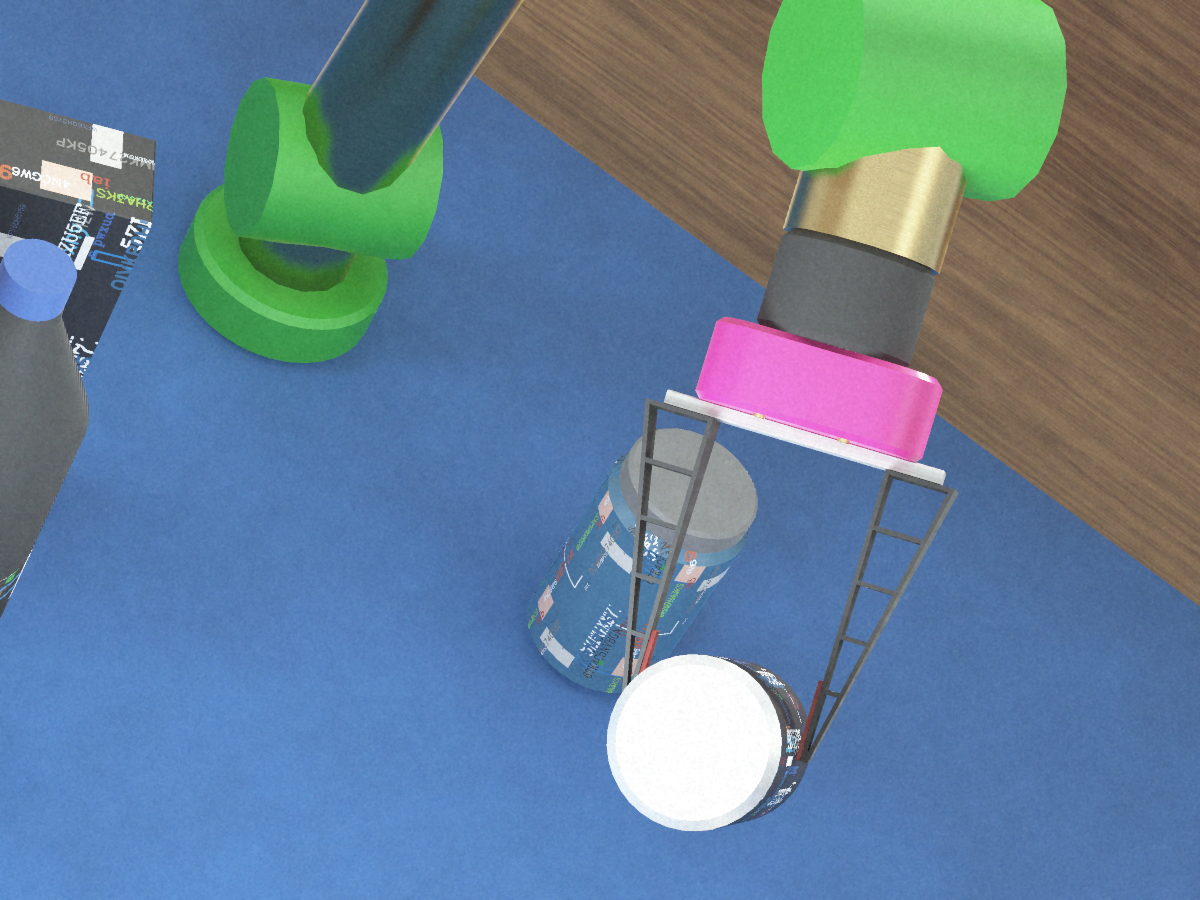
### I want to know how far the can near (x=706, y=742) is from the camera. I need it in feet.
4.4 feet

### In this picture, how far from the camera is the jar near (x=601, y=559)? I need it in feet.
5.8 feet

### How much depth separates the surface at (x=678, y=397) from the surface at (x=769, y=254)? I need it in feet.
2.7 feet

### Along the viewing direction, how far away is the surface at (x=392, y=718)? I need it in feet.
5.8 feet

### Estimate the distance from the camera to the surface at (x=1115, y=646). I need it in feet.
6.6 feet

